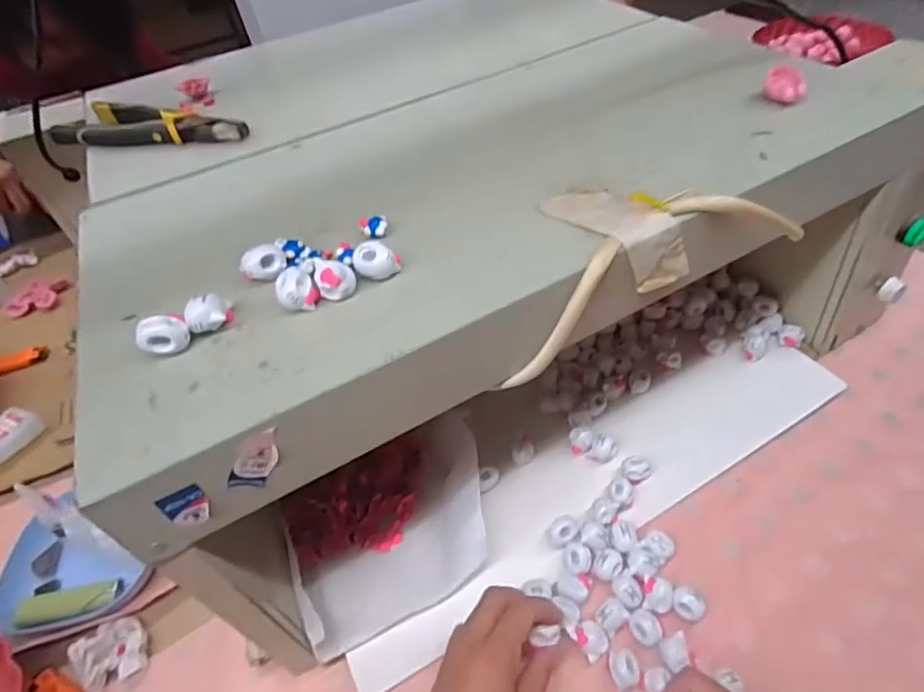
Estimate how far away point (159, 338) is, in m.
0.296
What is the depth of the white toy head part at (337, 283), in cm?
32.5
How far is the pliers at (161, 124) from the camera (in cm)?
53.3
